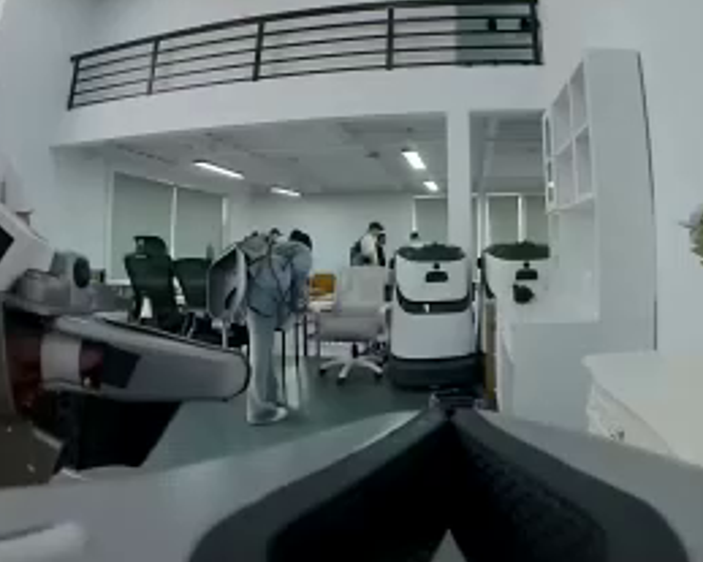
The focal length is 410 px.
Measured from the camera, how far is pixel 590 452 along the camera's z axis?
7.7 centimetres

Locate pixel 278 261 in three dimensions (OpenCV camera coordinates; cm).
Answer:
(-42.9, -10.7, 244.6)

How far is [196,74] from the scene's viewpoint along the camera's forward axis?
418.0 centimetres

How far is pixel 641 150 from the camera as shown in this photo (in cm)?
128.9

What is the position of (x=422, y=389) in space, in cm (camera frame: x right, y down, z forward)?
(48.0, 77.8, 288.8)

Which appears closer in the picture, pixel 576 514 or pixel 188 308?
pixel 576 514

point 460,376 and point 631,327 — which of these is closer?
point 631,327

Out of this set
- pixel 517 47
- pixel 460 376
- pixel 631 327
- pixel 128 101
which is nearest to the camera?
pixel 631 327

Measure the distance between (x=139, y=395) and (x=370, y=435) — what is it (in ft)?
0.47

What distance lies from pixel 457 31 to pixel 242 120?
91.38 inches

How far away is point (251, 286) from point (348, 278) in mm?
1250

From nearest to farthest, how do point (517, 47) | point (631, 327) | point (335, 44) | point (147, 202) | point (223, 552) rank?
1. point (223, 552)
2. point (631, 327)
3. point (517, 47)
4. point (335, 44)
5. point (147, 202)

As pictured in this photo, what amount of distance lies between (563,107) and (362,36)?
261.2 centimetres

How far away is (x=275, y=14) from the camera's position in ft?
12.65

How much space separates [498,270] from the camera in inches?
108.09

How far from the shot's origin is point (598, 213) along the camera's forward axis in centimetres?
137.5

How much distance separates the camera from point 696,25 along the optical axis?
0.79m

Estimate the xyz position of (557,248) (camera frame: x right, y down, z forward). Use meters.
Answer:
(1.125, -0.161, 2.060)

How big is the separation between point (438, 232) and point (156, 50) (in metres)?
4.17

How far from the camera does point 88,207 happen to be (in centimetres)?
547.8

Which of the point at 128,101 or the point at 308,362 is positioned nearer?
the point at 308,362

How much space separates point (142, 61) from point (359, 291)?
3.80 metres

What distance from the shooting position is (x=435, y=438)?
0.10 metres
